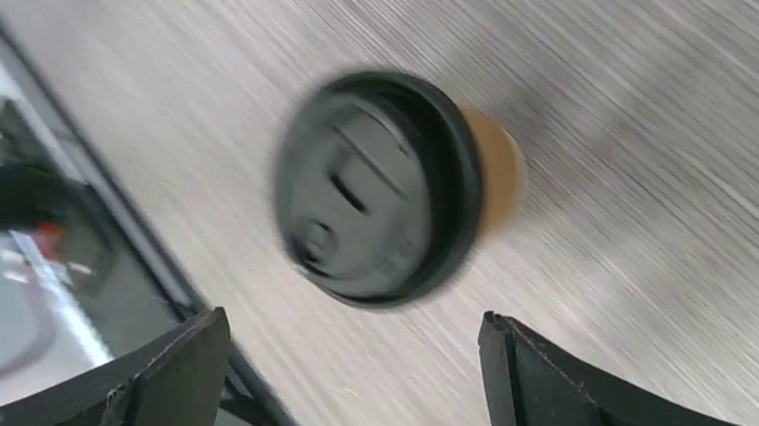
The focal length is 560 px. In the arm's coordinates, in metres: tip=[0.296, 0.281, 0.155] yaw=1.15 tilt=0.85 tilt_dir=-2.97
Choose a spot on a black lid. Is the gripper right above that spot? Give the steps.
Black lid: pixel (380, 175)
Where the gripper would land: (435, 288)
Error right in the image: about -0.017 m
Error up in the image: about 0.038 m
Image right, in the arm's axes = (cos(yaw), sin(yaw)) = (cos(1.15), sin(1.15)) = (0.408, 0.913)
Image up, in the arm's axes = (-sin(yaw), cos(yaw)) = (-0.913, 0.408)
Move = error right * image right + error up * image up = -0.017 * (0.408, 0.913) + 0.038 * (-0.913, 0.408) = (-0.042, 0.000) m
Goal = tip + move = (0.296, 0.281) + (-0.042, 0.000) = (0.254, 0.281) m
Distance to move = sqrt((-0.042)^2 + 0.000^2) = 0.042 m
Lined up (within 0.02 m)? 0.042 >= 0.02, so no
